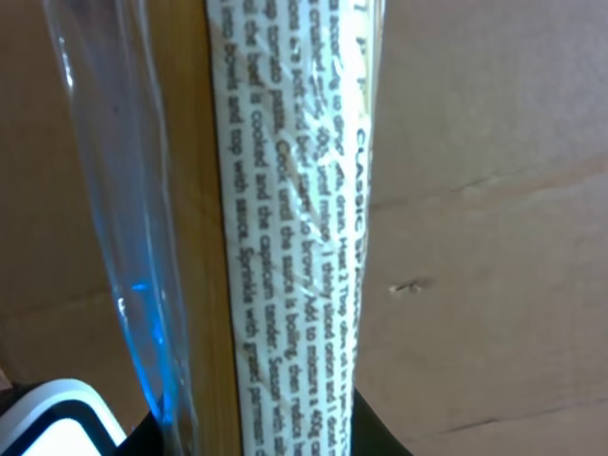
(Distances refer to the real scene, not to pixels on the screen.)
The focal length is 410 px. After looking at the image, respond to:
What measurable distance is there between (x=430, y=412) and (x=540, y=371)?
0.202 feet

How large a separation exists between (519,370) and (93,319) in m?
0.23

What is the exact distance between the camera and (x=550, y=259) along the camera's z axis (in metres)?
0.21

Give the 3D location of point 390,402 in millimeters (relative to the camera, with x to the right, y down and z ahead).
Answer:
(48, 98, 235)

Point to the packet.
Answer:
(286,217)

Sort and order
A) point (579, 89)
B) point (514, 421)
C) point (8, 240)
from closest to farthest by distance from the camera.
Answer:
1. point (579, 89)
2. point (8, 240)
3. point (514, 421)

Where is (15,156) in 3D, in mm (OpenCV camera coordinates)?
(-142, -35, 190)

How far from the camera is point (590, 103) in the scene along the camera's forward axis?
18.4cm

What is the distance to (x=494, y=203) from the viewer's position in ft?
0.65

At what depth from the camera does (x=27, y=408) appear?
0.423 feet

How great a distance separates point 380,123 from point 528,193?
76 mm

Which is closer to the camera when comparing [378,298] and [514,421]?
[378,298]

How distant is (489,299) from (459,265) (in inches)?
1.00

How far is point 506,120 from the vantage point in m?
0.19

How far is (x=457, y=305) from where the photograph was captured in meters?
0.22

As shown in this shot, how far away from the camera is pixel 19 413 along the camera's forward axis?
12.7cm

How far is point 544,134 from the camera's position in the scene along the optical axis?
0.19 metres

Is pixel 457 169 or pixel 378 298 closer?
pixel 457 169
